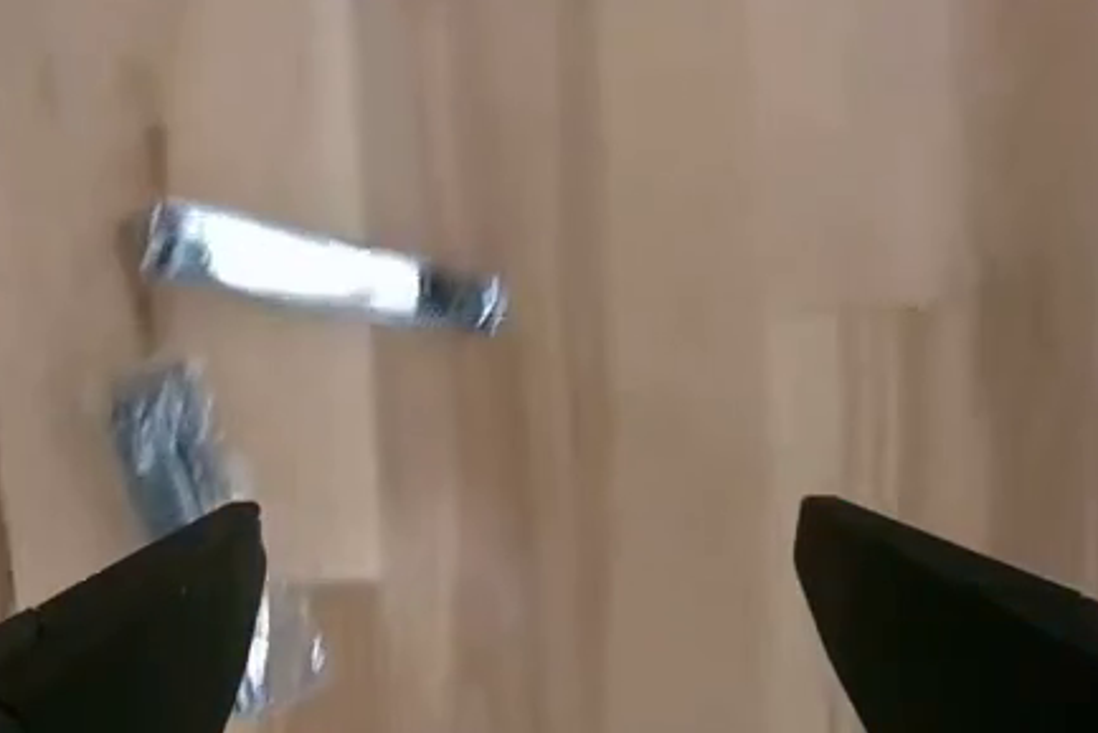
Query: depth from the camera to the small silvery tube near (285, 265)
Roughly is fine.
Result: 7 in
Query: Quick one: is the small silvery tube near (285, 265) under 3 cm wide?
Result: yes
